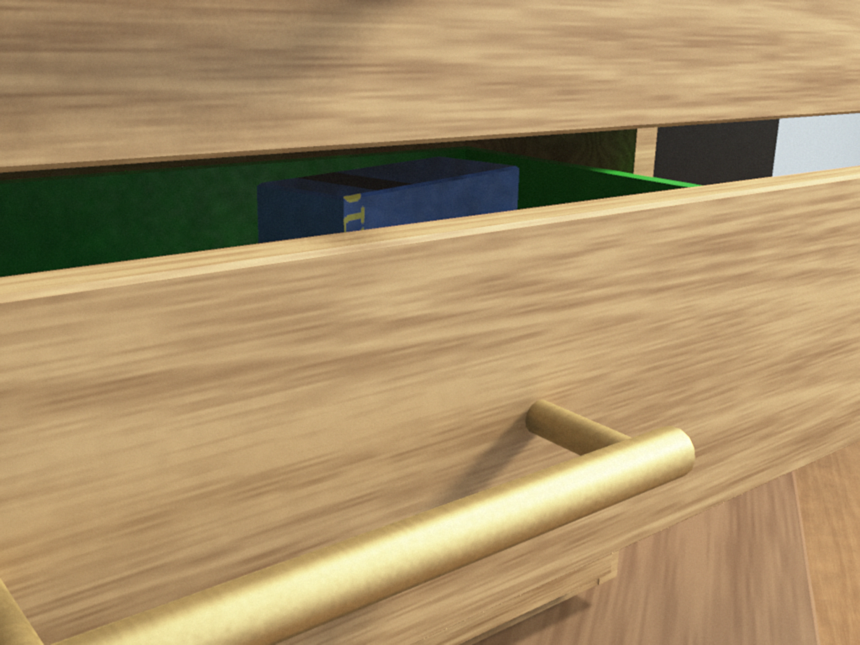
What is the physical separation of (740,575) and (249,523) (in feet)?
1.162

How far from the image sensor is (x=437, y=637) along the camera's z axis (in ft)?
1.241

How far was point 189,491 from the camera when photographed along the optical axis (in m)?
0.167

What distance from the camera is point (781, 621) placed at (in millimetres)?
432

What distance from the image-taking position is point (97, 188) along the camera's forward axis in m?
0.353

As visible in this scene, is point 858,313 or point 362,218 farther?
point 858,313

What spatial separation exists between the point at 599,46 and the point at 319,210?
0.250 feet

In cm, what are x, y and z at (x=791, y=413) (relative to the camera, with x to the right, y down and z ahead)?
(10.8, 2.7, 29.1)

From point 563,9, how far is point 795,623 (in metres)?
0.326

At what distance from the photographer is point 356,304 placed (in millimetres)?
180

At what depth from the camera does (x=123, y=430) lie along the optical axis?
0.514 feet

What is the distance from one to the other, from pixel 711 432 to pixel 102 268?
0.174m

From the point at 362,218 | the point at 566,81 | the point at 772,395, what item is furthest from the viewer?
the point at 772,395

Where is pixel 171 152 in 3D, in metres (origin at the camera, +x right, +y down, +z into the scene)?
(-0.044, -0.029, 0.164)

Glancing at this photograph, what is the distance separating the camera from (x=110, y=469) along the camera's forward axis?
157 millimetres

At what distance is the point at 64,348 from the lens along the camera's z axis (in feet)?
0.483

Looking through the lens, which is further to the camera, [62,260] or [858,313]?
[62,260]

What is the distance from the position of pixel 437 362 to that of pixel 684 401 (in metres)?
0.088

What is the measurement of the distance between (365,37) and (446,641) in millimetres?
268

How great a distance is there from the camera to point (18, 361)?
5.65 inches

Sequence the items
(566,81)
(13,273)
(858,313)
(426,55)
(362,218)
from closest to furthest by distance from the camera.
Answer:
1. (426,55)
2. (566,81)
3. (362,218)
4. (858,313)
5. (13,273)

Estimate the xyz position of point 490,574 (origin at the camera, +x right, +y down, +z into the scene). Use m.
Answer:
(0.014, 0.058, 0.222)
